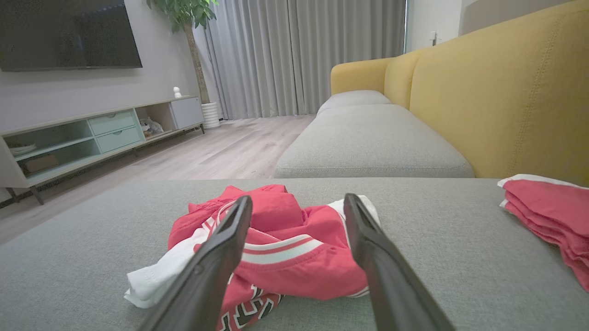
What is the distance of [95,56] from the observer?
1993mm

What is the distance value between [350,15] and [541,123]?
3.451m

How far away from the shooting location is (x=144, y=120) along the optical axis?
2.484m

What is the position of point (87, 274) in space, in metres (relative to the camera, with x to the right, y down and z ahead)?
(-0.266, 0.116, 0.280)

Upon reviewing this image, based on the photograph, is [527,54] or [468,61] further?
[468,61]

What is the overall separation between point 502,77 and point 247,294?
27.96 inches

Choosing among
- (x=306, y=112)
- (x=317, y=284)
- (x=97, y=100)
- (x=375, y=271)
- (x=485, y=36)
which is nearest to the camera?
(x=375, y=271)

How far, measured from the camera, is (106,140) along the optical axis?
1886 millimetres

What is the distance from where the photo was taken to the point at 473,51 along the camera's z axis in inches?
26.28

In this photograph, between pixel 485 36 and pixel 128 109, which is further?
pixel 128 109

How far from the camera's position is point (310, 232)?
0.217 meters

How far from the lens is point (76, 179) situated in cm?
191.8

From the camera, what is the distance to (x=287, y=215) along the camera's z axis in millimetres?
219

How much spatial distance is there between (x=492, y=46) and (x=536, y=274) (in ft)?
2.106

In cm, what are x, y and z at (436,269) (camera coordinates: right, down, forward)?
(14.4, 8.7, 22.8)

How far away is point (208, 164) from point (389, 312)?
6.495 feet

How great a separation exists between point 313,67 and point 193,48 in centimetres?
171.3

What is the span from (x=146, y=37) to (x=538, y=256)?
3.575 meters

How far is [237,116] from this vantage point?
13.228 feet

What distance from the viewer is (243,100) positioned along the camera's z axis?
12.790 feet

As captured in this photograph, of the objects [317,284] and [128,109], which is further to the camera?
[128,109]

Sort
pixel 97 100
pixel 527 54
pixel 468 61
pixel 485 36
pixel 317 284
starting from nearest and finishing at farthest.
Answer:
pixel 317 284, pixel 527 54, pixel 485 36, pixel 468 61, pixel 97 100

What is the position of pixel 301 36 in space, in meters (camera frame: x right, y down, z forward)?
(0.094, -2.187, 3.320)
